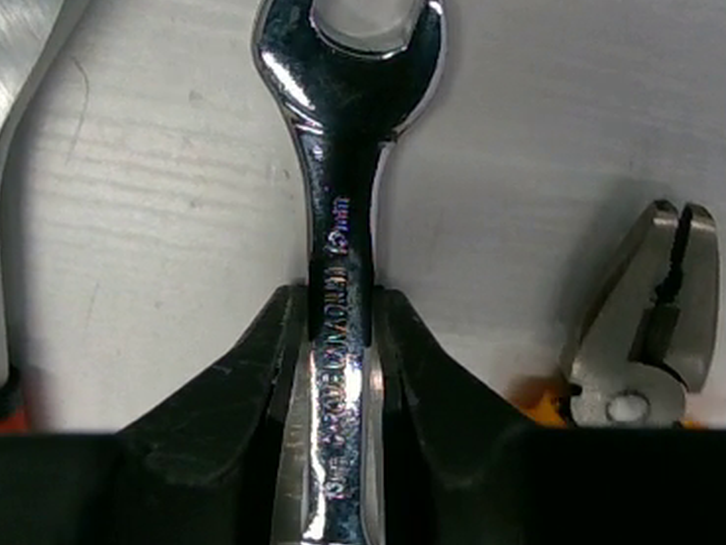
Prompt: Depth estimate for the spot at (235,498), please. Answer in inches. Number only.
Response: 2.4

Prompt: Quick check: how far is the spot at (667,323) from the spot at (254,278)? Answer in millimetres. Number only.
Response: 76

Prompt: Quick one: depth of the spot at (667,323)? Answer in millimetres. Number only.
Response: 140

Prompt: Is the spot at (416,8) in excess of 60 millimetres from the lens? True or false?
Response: True

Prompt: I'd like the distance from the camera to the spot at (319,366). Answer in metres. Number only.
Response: 0.152

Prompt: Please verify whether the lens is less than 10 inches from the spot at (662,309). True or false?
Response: True

